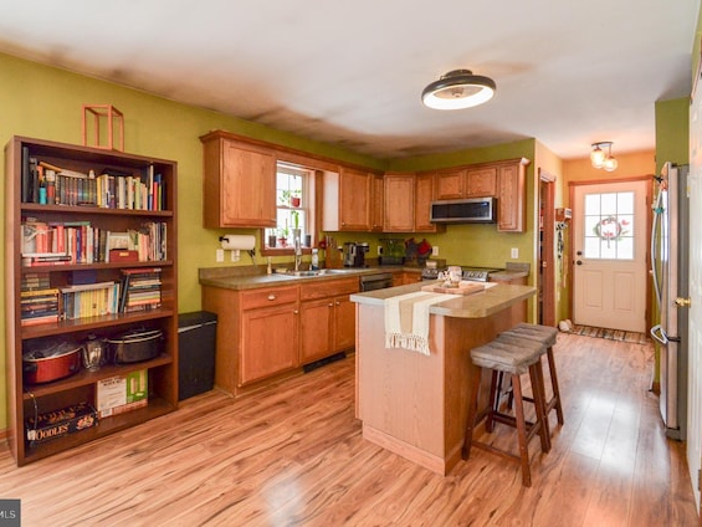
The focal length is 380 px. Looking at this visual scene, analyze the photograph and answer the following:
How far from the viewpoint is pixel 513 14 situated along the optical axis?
2.04 metres

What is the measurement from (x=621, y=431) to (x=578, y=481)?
0.80 metres

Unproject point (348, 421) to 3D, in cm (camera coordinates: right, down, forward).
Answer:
(-2, 110, 266)

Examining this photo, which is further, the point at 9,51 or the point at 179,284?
the point at 179,284

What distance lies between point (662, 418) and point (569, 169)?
3.87 metres

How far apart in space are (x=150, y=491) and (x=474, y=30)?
9.83ft

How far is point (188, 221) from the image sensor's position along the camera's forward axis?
323cm

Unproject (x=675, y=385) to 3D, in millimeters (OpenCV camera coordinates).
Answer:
(2023, 766, 2497)

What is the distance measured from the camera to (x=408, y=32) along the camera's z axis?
221 cm

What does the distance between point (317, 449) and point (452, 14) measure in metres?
2.55

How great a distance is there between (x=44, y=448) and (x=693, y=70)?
4.38 meters

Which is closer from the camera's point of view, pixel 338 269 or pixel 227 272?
pixel 227 272

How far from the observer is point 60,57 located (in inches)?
92.9

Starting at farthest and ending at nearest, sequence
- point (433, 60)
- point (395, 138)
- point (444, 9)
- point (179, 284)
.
point (395, 138) → point (179, 284) → point (433, 60) → point (444, 9)

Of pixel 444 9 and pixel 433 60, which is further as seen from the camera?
pixel 433 60

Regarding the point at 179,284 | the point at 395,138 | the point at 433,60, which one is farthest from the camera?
the point at 395,138

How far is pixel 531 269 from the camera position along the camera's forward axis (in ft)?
14.7

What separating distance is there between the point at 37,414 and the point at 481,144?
193 inches

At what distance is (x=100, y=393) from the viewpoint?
2516 millimetres

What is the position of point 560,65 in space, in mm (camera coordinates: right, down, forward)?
(1394, -1320, 2624)

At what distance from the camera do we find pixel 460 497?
1.90 meters

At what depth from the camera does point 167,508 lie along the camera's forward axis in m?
1.76

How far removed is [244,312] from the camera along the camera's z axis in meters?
2.99
